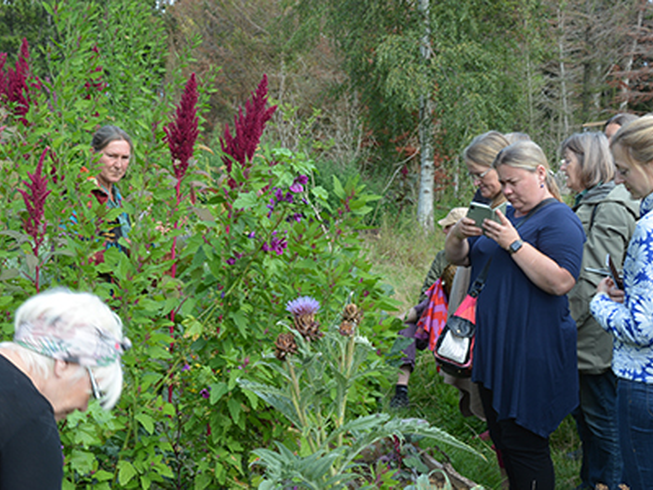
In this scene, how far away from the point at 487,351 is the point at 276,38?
16181 millimetres

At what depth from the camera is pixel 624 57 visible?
70.0 feet

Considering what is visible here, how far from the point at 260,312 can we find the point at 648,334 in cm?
131

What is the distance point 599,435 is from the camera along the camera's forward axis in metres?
3.55

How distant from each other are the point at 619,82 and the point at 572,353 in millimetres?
20068

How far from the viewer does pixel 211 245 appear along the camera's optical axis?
7.71ft

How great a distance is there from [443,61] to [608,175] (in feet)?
22.2

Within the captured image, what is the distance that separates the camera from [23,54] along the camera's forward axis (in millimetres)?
2916

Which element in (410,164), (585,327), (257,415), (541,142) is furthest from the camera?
(541,142)

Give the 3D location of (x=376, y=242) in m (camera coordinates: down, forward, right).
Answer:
(-0.03, 8.78, 0.59)

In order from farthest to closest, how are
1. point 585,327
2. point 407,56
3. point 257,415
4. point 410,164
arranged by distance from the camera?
point 410,164, point 407,56, point 585,327, point 257,415

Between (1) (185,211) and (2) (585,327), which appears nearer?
(1) (185,211)

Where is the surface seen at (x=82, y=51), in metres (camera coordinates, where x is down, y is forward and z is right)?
(-0.95, 3.30, -1.19)

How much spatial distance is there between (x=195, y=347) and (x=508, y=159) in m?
1.53

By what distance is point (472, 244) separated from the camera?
3.25 metres

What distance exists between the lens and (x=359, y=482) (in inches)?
112

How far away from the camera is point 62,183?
2260 millimetres

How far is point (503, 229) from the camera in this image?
288 centimetres

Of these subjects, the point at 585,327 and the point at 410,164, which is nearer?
the point at 585,327

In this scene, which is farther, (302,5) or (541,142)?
(541,142)

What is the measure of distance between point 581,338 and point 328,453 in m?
2.06

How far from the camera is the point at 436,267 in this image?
4248mm

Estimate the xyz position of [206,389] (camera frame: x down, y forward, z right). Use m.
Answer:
(0.50, 2.39, -0.41)
